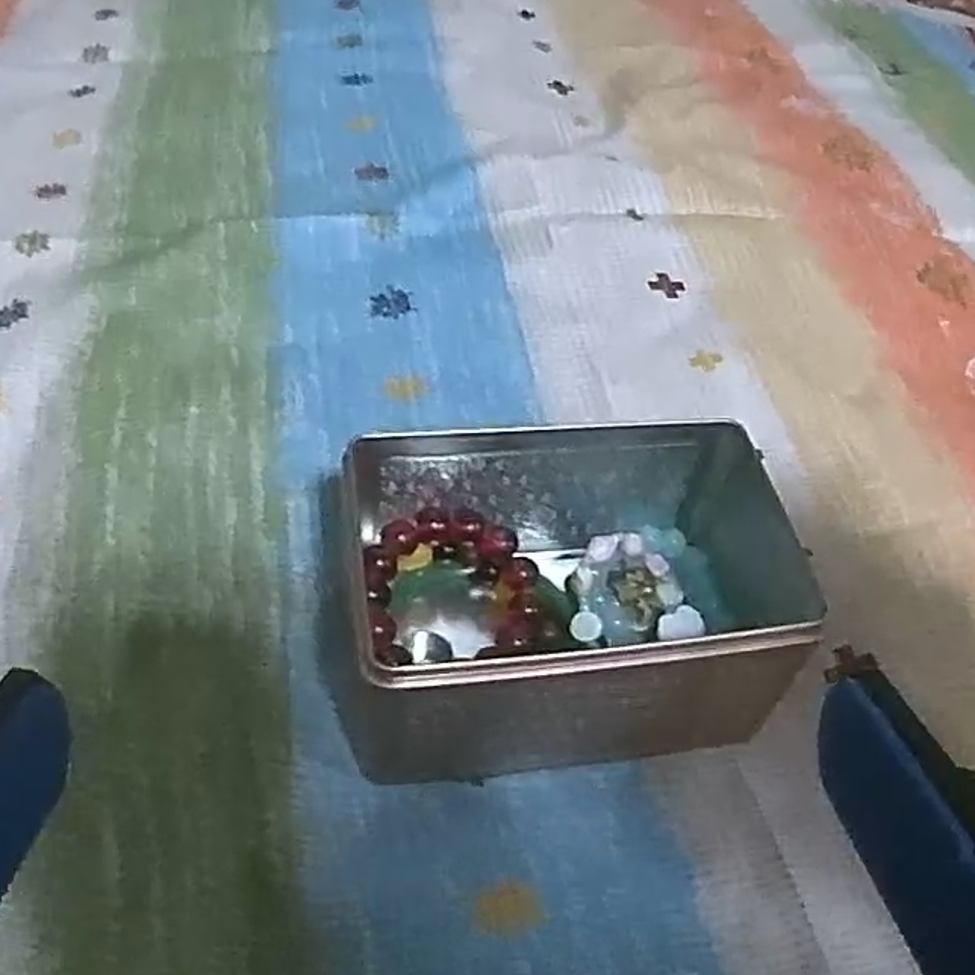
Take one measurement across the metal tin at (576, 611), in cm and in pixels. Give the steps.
Real size ~ 11.4 cm
Endpoints: (567, 428), (584, 762)
Apparent size = sqrt((584 - 567)**2 + (762 - 428)**2) = 334 px
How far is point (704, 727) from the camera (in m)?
0.289
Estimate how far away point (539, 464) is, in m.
0.328
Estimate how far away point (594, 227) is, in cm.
50.5
